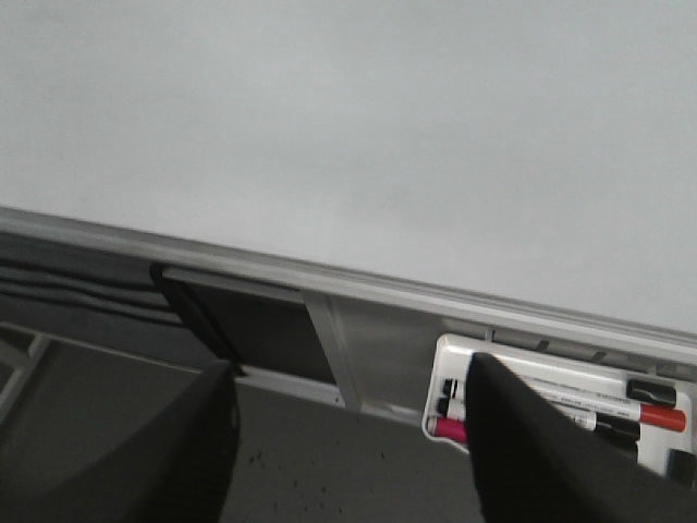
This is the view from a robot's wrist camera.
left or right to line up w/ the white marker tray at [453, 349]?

right

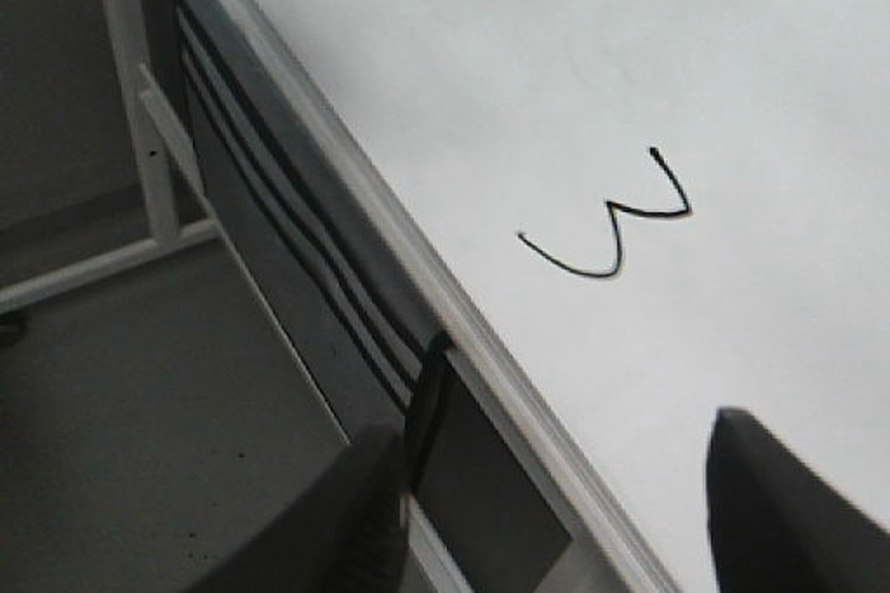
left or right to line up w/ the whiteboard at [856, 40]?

right

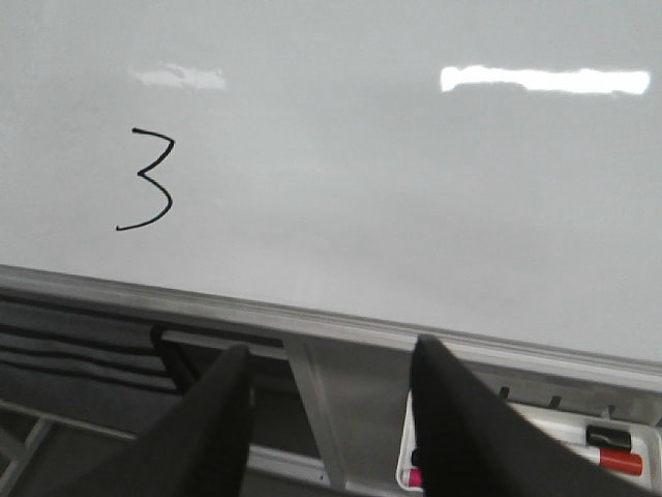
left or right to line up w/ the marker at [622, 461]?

right

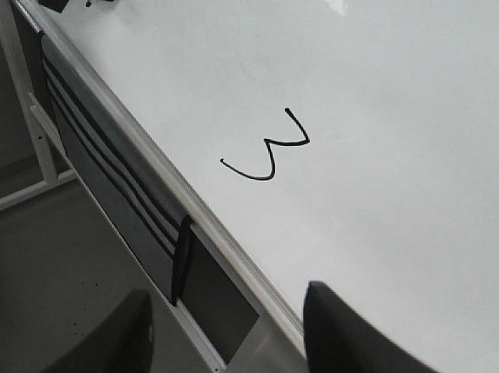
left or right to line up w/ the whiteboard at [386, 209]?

right

